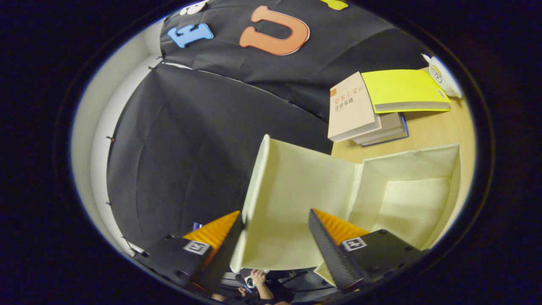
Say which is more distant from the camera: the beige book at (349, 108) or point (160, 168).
Point (160, 168)
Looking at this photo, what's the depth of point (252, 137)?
71.5 cm
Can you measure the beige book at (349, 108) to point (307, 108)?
45.7 cm
